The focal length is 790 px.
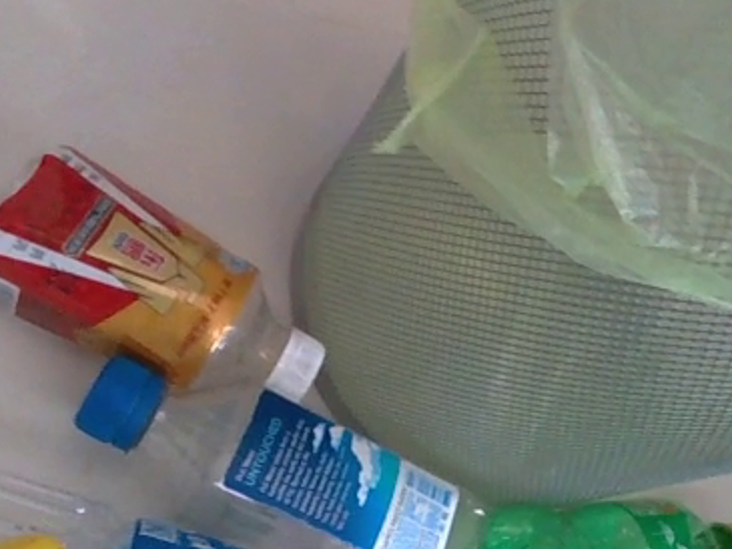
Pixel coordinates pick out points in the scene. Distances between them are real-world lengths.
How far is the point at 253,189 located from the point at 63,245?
127mm

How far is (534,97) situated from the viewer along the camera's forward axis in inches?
7.65

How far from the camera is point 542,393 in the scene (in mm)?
256

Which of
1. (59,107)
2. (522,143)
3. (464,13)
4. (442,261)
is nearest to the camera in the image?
(522,143)

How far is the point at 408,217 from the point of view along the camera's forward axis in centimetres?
27.2

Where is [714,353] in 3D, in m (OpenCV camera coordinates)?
(0.092, 0.021, 0.202)

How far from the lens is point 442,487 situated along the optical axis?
31.3cm

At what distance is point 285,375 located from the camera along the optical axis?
0.317m

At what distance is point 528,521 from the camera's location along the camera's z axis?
333 mm

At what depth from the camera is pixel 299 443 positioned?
0.954 ft

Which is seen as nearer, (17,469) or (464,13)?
(464,13)

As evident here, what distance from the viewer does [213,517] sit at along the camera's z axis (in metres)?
0.280

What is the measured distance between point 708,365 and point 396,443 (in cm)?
16.4

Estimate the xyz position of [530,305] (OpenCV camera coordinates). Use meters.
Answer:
(0.050, 0.009, 0.235)

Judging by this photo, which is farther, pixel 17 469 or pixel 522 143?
pixel 17 469

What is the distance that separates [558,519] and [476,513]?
0.040 metres

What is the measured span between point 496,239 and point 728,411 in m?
0.084

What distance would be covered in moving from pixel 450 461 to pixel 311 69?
237mm

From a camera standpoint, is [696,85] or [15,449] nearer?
[696,85]

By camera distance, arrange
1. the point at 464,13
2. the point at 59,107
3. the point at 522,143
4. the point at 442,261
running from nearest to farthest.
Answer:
the point at 522,143 < the point at 464,13 < the point at 442,261 < the point at 59,107

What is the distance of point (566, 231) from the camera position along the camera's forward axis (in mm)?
193

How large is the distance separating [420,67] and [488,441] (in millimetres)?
144

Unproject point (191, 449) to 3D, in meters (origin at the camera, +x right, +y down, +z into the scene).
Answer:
(-0.062, 0.063, 0.285)
